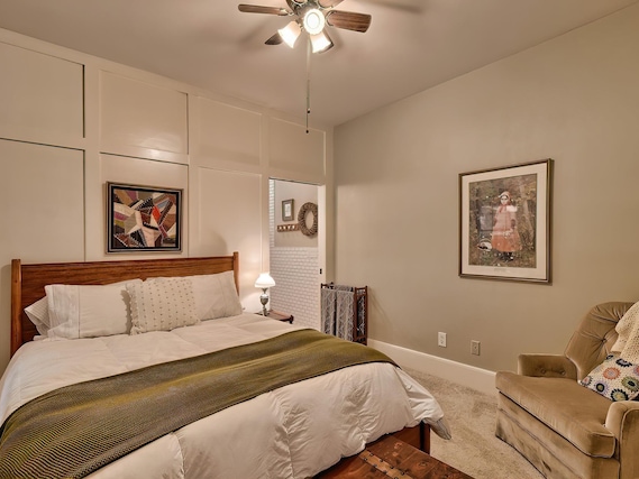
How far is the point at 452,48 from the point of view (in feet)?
8.85

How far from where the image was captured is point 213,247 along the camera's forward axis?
3.58m

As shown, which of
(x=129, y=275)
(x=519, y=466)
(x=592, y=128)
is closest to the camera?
(x=519, y=466)

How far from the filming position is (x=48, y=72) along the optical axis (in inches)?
107

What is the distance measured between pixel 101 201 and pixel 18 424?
2.03 m

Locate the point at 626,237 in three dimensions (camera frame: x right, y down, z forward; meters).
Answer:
(2.04, -0.01, 2.24)

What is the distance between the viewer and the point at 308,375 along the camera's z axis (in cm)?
171

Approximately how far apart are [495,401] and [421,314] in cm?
100

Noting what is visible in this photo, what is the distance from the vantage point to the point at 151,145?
3.19 m

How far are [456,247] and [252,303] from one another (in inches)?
86.1

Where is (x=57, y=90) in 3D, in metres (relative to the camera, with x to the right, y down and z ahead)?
(-2.02, -1.15, 2.75)

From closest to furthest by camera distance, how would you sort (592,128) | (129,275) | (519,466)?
(519,466)
(592,128)
(129,275)

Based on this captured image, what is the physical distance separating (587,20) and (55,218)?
163 inches

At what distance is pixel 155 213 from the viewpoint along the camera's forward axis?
127 inches

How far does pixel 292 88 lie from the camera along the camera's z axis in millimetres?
3454

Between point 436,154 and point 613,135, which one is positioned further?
point 436,154

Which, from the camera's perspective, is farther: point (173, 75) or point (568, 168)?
point (173, 75)

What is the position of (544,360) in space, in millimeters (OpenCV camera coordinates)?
(1506, 814, 2280)

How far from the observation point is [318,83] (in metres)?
3.33

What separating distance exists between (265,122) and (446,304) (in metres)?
2.75

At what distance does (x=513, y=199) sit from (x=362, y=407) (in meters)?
2.08

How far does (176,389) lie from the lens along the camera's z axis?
4.97ft

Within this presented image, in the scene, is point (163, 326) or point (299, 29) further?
point (163, 326)
